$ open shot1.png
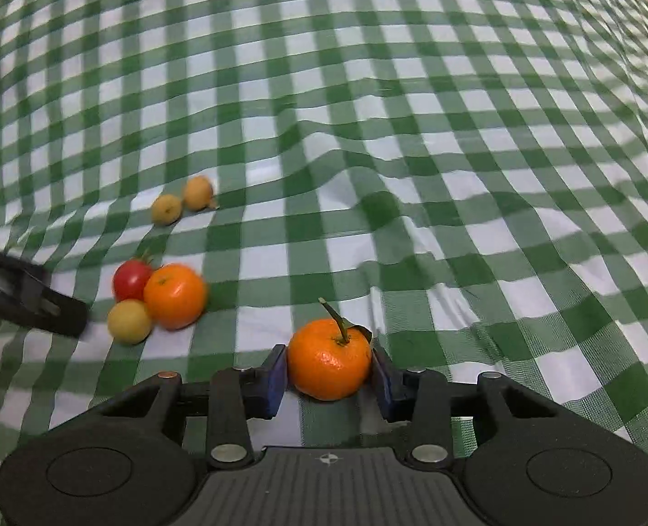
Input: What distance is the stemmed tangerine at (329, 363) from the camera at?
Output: 4.9 inches, roughly.
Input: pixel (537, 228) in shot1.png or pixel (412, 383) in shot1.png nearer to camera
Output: It looks like pixel (412, 383) in shot1.png is nearer.
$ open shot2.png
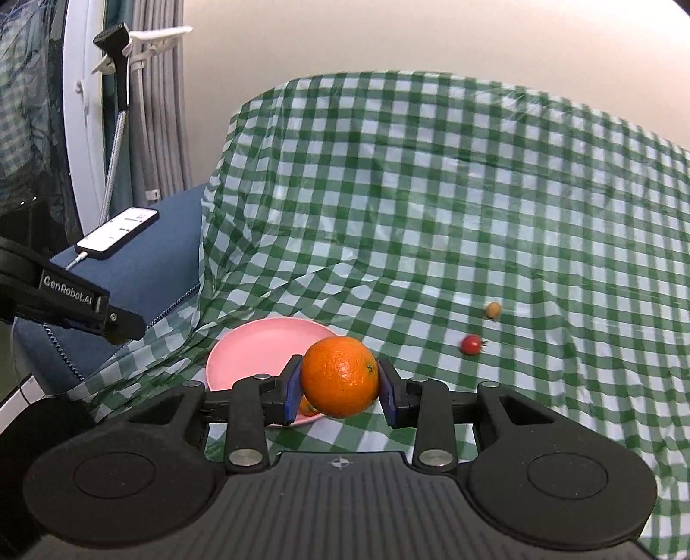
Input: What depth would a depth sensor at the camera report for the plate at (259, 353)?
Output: 17.5 inches or so.
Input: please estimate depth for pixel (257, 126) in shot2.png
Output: It's about 26.7 inches away.
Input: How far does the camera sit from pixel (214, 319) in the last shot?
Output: 19.5 inches or so.
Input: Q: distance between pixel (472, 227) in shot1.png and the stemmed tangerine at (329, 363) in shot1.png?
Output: Around 6.5 inches, point to point.
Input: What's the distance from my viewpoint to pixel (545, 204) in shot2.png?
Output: It's 22.6 inches away.
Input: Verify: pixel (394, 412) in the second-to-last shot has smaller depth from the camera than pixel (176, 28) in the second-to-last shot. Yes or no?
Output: Yes
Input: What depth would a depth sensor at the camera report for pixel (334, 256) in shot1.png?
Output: About 9.0 inches.
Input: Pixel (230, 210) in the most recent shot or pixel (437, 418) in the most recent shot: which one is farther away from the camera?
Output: Pixel (230, 210) in the most recent shot, I'd say.
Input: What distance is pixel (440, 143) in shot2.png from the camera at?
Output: 24.4 inches or so.
